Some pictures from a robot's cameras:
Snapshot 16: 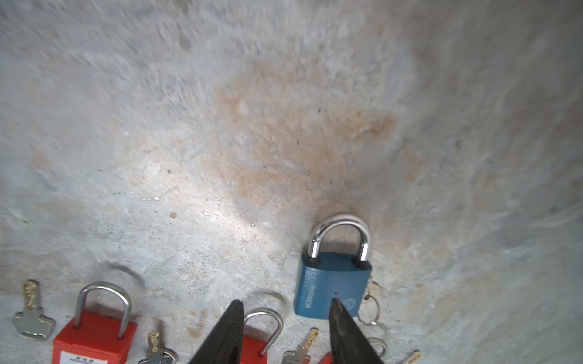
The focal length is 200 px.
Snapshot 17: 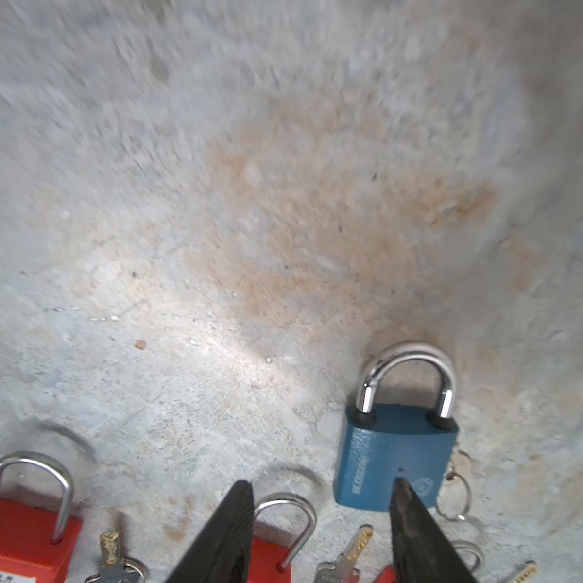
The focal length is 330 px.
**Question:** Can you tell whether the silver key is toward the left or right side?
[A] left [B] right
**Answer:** [A]

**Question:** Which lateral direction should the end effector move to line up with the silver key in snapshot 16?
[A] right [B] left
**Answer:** [B]

